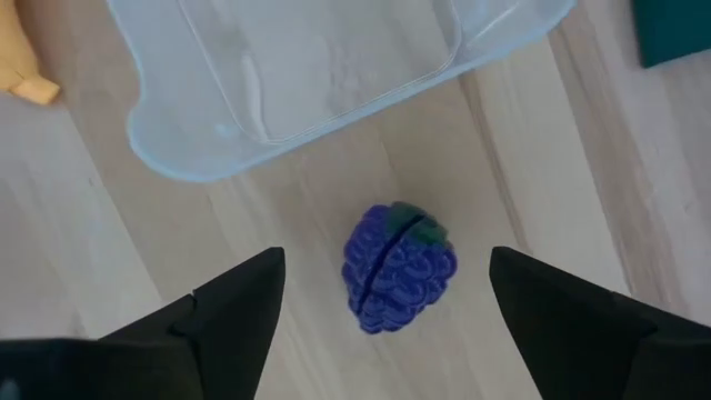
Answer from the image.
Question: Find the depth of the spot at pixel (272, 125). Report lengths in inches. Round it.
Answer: That's 7 in.

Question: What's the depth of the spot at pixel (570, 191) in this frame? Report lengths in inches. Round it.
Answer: Somewhere near 7 in.

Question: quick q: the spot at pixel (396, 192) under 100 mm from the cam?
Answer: no

